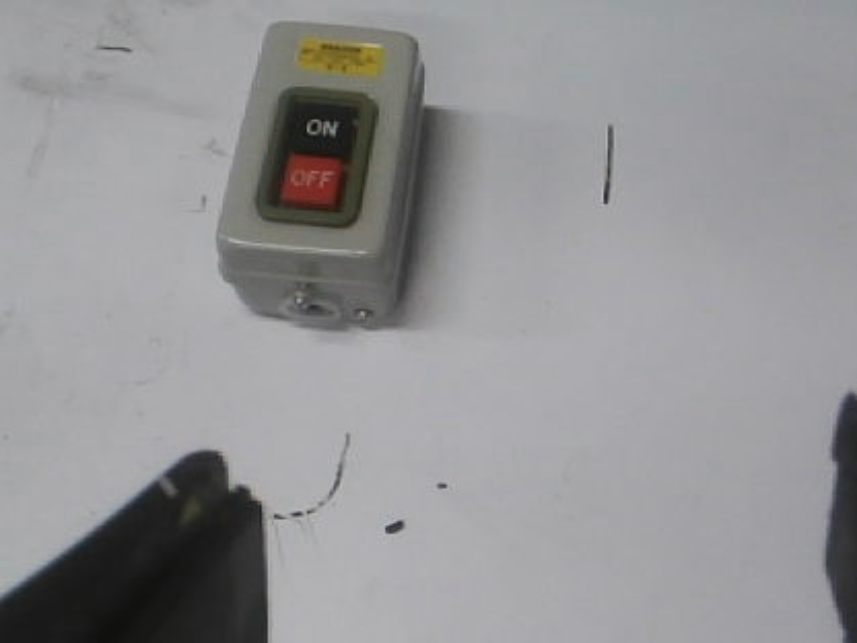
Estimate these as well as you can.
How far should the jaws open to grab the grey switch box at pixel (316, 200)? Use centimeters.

That'd be about 5.9 cm.

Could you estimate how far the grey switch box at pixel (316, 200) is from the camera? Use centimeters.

Somewhere near 32.6 cm.

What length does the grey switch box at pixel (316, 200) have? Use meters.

Estimated 0.105 m.

